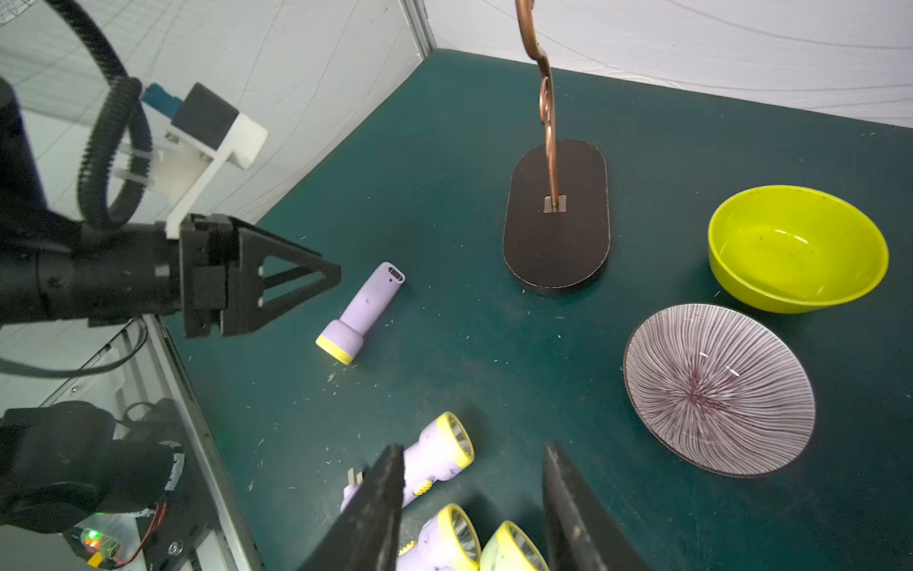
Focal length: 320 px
**Question:** How far should you strafe to line up with the striped bowl at pixel column 716, row 391?
1) right 0.204 meters
2) left 0.204 meters
**Answer:** 1

**Question:** The striped bowl at pixel column 716, row 391 — depth?
1) 0.078 meters
2) 0.144 meters
3) 0.265 meters
**Answer:** 3

